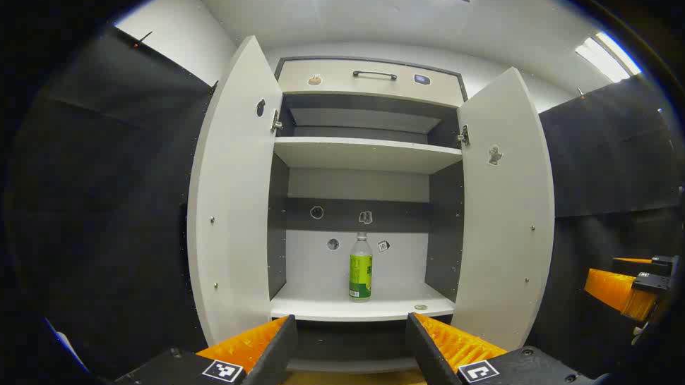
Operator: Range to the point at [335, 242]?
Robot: 0.712 meters
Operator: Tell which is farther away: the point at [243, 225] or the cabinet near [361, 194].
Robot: the cabinet near [361, 194]
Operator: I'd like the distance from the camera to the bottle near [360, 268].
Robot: 0.547 meters
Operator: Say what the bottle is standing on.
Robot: A white cabinet shelf
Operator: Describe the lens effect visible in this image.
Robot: Wide-angle fisheye distortion with dark corners
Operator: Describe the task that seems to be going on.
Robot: A gripper seems to be picking up or placing an item in an open cabinet.
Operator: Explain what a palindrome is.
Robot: A palindrome is a word or phrase that reads the same forwards and backwards.
